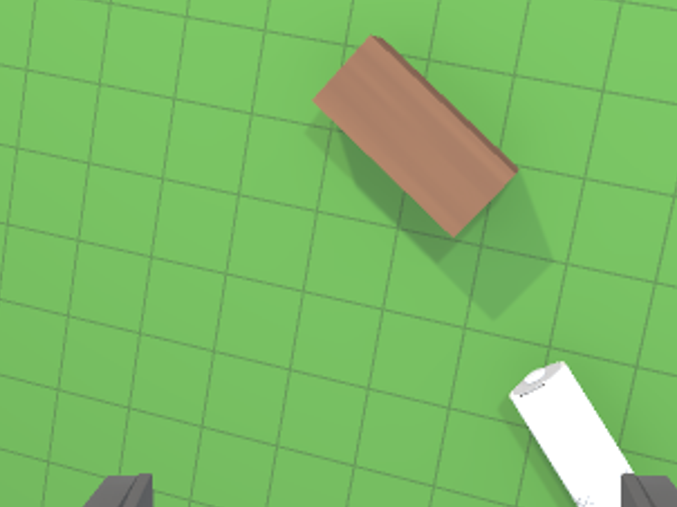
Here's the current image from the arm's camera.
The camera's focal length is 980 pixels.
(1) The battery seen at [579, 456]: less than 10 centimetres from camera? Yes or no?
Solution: no
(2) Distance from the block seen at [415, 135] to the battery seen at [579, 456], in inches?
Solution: 3.0 inches
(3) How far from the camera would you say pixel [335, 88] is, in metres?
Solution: 0.210 metres
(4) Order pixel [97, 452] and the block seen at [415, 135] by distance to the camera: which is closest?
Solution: the block seen at [415, 135]
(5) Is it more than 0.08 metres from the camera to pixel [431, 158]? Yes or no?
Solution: yes
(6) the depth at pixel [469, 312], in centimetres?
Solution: 22.6 centimetres
